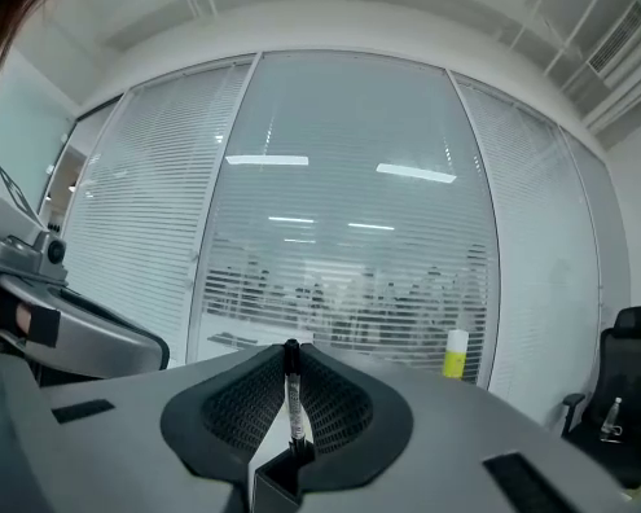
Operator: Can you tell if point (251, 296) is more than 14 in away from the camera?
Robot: yes
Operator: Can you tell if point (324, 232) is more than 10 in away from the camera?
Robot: yes
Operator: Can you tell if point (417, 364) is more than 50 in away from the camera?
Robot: no
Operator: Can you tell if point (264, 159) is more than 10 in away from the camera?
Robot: yes
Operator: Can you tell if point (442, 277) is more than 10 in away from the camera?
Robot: yes
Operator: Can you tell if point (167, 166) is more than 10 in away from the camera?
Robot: yes
